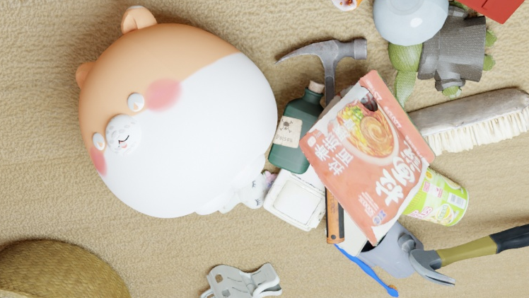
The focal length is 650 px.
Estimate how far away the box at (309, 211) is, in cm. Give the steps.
Opposite edges: (270, 186), (366, 239)
Physical size ≈ 17.9 cm
Size in the image = √((366 − 270)² + (239 − 186)²) = 110 px
Distance = focal length × physical size ÷ size in the image = 650 × 17.9 ÷ 110 = 105.8 cm
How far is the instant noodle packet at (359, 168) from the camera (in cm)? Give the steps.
Opposite edges: (330, 103), (409, 202)
Physical size ≈ 16.8 cm
Size in the image = √((409 − 330)² + (202 − 103)²) = 127 px
Distance = focal length × physical size ÷ size in the image = 650 × 16.8 ÷ 127 = 86.0 cm
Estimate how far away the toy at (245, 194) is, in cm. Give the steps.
Opposite edges: (223, 213), (274, 173)
Physical size ≈ 11.0 cm
Size in the image = √((274 − 223)² + (213 − 173)²) = 65 px
Distance = focal length × physical size ÷ size in the image = 650 × 11.0 ÷ 65 = 110.0 cm
